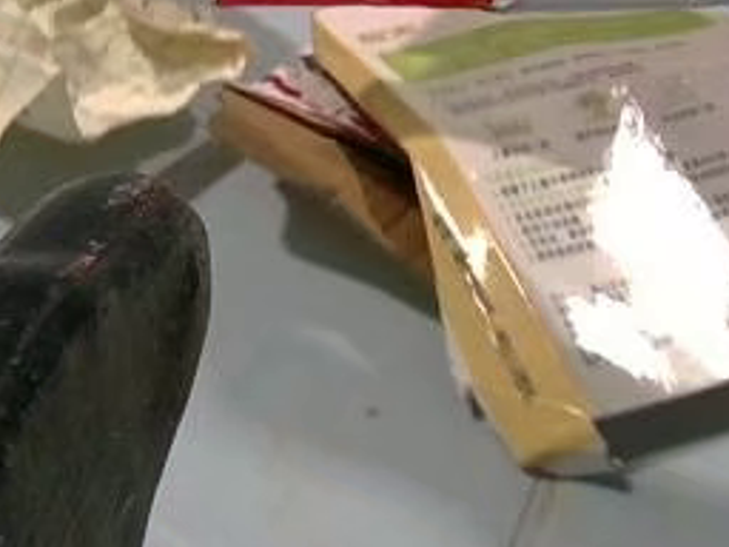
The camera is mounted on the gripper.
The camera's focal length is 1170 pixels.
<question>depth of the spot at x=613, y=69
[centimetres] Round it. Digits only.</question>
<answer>26</answer>
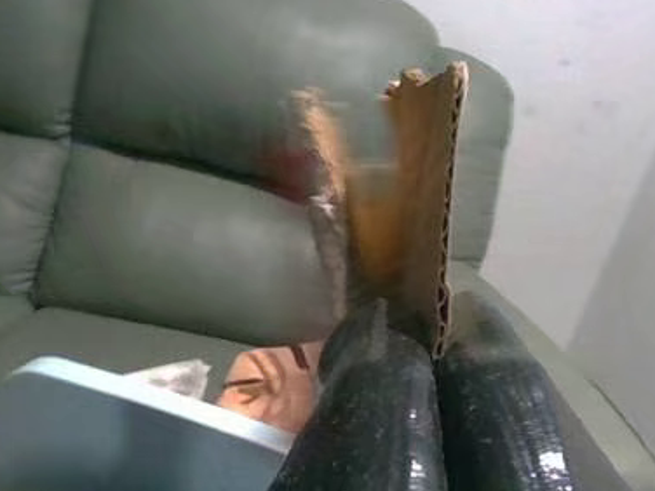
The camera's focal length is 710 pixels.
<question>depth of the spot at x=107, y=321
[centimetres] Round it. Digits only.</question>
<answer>100</answer>
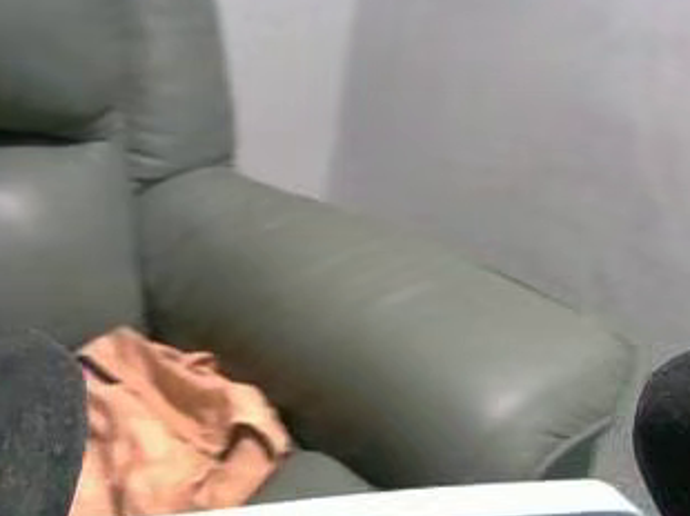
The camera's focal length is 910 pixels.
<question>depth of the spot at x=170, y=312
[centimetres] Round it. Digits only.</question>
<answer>94</answer>
